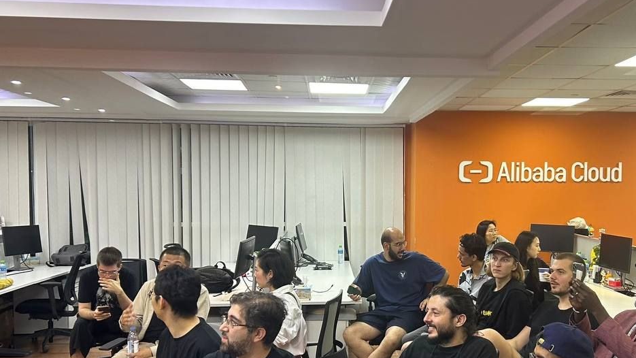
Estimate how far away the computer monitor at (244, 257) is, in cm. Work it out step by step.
Opposite edges: (248, 237), (241, 276)
Actual span ≈ 40.6 cm
Span in the image = √((248 - 241)² + (276 - 237)²) = 40 px
Focal length ≈ 550 px
Distance = focal length · actual span / span in the image = 550 · 40.6 / 40 = 558.2 cm
